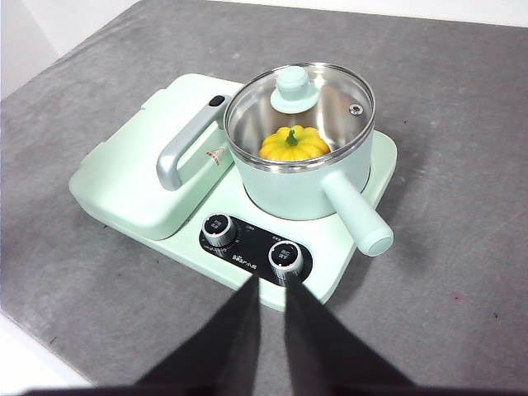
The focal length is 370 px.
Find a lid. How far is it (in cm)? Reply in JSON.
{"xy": [301, 103], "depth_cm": 35.0}
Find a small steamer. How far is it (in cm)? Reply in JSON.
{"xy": [305, 194], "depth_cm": 36.6}
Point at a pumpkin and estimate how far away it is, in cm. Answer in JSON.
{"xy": [294, 145], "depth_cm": 39.5}
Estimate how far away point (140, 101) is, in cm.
70.1
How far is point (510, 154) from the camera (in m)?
0.478
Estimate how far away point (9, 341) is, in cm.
43.8
